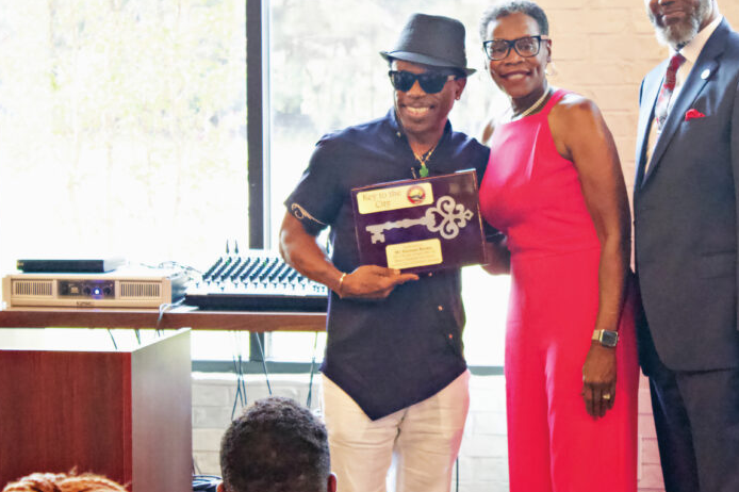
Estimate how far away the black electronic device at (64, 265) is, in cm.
298.0
